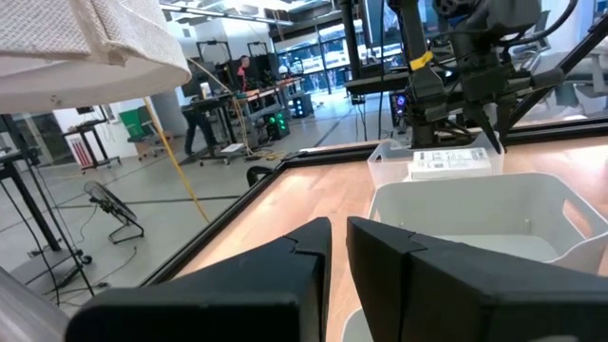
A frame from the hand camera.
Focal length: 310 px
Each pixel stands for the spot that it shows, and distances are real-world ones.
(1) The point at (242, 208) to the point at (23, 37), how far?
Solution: 61.9 cm.
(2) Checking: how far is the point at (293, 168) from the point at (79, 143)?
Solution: 513.0 cm.
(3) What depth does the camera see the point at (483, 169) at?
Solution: 49.0 cm.
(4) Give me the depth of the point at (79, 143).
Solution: 465.2 cm.
